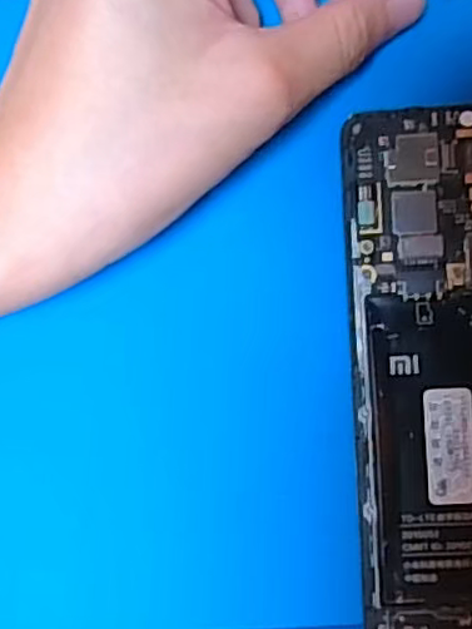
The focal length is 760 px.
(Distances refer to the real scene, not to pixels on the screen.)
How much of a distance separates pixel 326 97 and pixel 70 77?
7.5 centimetres

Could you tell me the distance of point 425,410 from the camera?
0.202 metres

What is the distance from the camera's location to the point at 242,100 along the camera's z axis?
0.572 ft

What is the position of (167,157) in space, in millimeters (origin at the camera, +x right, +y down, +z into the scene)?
(-15, -35, 171)

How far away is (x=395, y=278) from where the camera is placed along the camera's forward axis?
203mm

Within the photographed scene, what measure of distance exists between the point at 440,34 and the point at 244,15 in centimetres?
5.5

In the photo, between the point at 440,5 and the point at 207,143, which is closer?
the point at 207,143

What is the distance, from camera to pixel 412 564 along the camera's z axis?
201mm

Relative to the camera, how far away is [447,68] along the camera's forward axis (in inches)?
8.36

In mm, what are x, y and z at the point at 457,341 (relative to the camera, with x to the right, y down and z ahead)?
(59, 7, 202)

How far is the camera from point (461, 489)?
0.659 ft

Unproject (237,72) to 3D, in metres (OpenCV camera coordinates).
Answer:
(0.000, -0.055, 0.173)

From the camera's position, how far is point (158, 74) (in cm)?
16.8

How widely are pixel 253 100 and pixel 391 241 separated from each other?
54 mm

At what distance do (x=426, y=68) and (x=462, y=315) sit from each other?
0.228ft

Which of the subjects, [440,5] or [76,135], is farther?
[440,5]

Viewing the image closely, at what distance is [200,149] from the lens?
0.174 meters

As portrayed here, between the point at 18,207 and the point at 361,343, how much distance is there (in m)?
0.094

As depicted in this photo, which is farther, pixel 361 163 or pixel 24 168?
pixel 361 163

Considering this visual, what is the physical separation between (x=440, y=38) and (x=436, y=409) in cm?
10.2

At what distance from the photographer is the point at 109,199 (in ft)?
0.559
